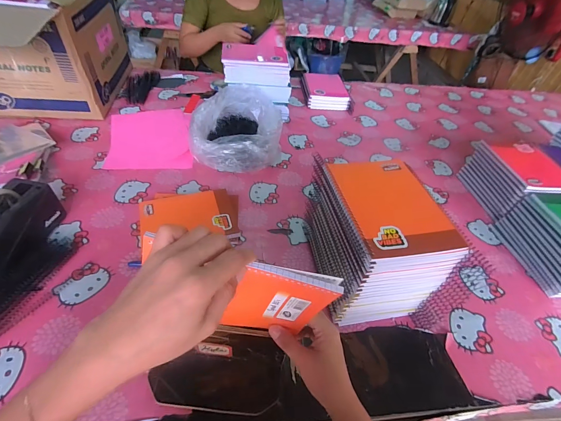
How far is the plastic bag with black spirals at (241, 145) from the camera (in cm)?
84.7
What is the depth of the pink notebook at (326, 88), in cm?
115.7
